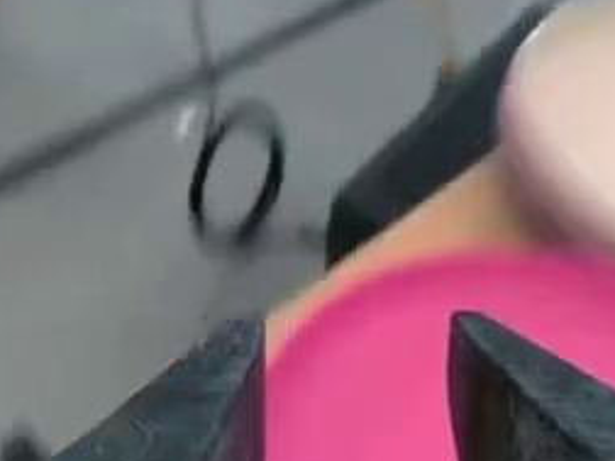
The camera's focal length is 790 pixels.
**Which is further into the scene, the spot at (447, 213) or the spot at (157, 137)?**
Looks like the spot at (157, 137).

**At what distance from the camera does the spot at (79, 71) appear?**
1.87 m from the camera.

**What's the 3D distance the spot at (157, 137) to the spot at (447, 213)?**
Estimated: 1.43 m.

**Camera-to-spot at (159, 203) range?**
It's roughly 1.59 m from the lens.

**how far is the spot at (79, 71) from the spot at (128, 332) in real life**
It's about 0.77 m.

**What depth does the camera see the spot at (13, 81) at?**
That's 1.83 m.

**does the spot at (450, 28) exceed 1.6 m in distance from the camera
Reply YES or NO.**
YES

